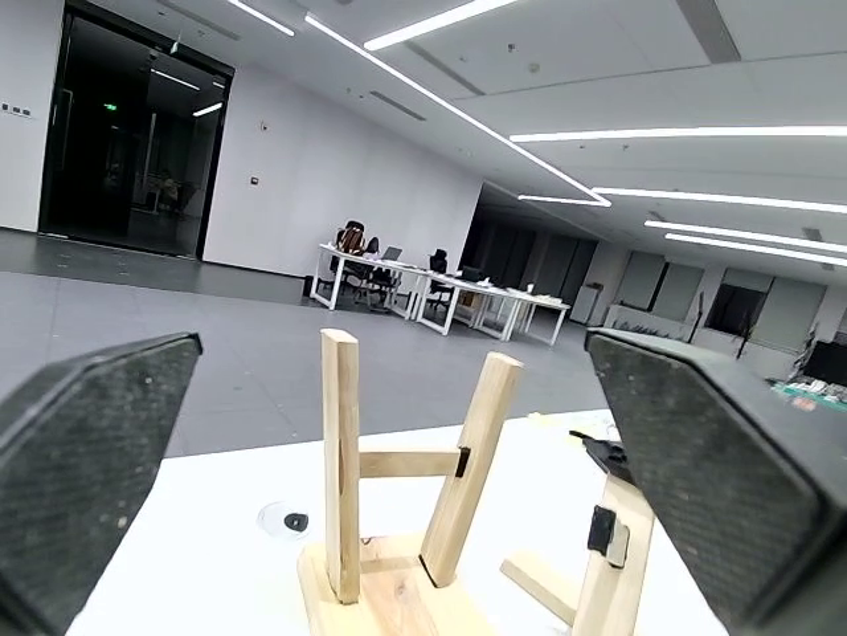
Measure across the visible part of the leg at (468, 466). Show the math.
Actual size ≈ 22.1 cm
Edges: (432, 579), (505, 355)
Apparent size = √((505 - 432)² + (579 - 355)²) = 236 px
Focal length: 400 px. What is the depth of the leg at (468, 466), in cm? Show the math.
Depth = focal length × actual size / apparent size = 400 × 22.1 / 236 = 37.5 cm
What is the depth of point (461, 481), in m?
0.36
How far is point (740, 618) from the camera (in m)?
0.07
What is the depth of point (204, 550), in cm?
35.7
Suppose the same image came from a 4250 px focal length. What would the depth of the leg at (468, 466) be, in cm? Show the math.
Depth = focal length × actual size / apparent size = 4250 × 22.1 / 236 = 398.0 cm
